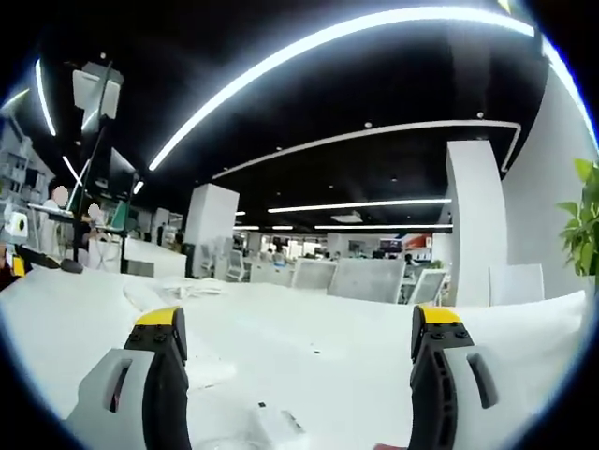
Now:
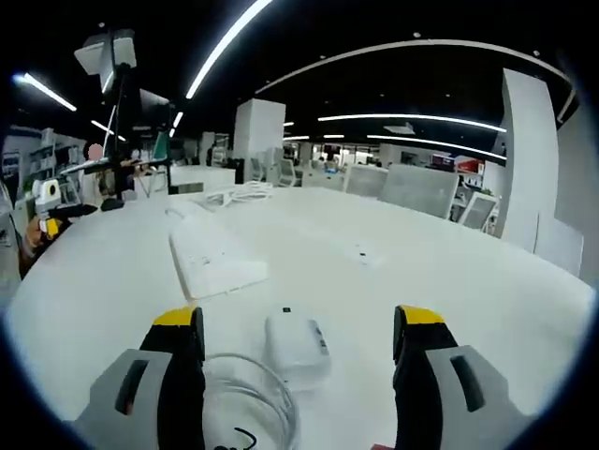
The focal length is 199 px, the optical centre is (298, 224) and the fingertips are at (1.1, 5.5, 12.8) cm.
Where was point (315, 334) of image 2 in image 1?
[291, 420]
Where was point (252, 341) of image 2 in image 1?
[235, 428]
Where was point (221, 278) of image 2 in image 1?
[196, 377]
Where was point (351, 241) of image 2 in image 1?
[306, 339]
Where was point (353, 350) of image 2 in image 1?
[323, 429]
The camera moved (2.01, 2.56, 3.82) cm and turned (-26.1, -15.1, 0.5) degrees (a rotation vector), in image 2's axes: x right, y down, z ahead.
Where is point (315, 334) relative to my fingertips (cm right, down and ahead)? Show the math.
In image 1: (291, 420)
Lens distortion: too large to triangulate
Estimated depth ≈ 11.0 cm
Right of the camera ≈ 1.1 cm
Down from the camera ≈ 6.8 cm
From the fingertips = (right, down, depth) - fingertips = (1.1, 6.8, 11.0) - (1.1, 5.5, 12.8) = (0.0, 1.3, -1.8) cm
Is that point where the fingertips would close? maybe
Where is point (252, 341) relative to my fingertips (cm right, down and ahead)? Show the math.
In image 1: (235, 428)
Lens distortion: too large to triangulate
Estimated depth ≈ 14.5 cm
Right of the camera ≈ -3.9 cm
Down from the camera ≈ 10.0 cm
From the fingertips = (right, down, depth) - fingertips = (-3.9, 10.0, 14.5) - (1.1, 5.5, 12.8) = (-5.0, 4.5, 1.7) cm
Is that point where the fingertips would close? no
